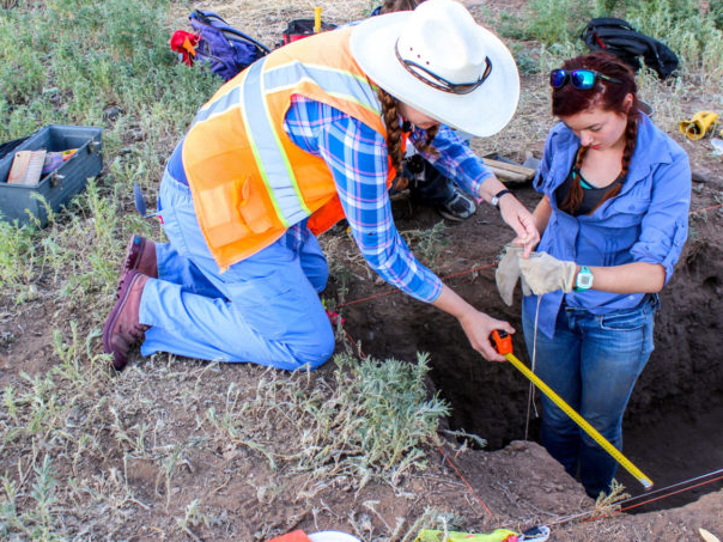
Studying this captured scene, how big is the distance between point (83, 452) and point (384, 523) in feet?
3.53

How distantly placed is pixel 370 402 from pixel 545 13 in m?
3.97

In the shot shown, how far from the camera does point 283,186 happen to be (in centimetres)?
276

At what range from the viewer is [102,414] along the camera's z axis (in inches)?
114

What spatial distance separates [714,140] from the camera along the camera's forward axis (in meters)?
4.48

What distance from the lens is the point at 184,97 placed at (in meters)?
4.96

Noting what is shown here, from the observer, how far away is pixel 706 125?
14.6ft

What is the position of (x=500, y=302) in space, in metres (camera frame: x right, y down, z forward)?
(0.68, 0.15, 3.99)

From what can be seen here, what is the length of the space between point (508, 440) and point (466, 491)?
165 cm

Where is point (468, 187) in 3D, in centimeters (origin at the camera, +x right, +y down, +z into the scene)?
(42, -34, 320)

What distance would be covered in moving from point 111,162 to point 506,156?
89.6 inches

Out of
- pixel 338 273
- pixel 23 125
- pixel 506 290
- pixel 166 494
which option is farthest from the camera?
pixel 23 125

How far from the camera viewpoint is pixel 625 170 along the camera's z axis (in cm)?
275

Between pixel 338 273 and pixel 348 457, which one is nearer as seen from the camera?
pixel 348 457

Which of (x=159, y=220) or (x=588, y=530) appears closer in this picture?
(x=588, y=530)

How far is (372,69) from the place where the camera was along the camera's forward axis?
2.43 metres

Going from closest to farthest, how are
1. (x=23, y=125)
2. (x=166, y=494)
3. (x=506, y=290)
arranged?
(x=166, y=494) → (x=506, y=290) → (x=23, y=125)

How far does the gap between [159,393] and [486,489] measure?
125cm

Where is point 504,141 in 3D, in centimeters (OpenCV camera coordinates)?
(82, -75, 465)

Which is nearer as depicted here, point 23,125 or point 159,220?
point 159,220

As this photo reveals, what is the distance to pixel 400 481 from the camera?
2709 millimetres

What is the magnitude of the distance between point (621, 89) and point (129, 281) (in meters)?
1.98

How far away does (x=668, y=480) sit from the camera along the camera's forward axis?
171 inches
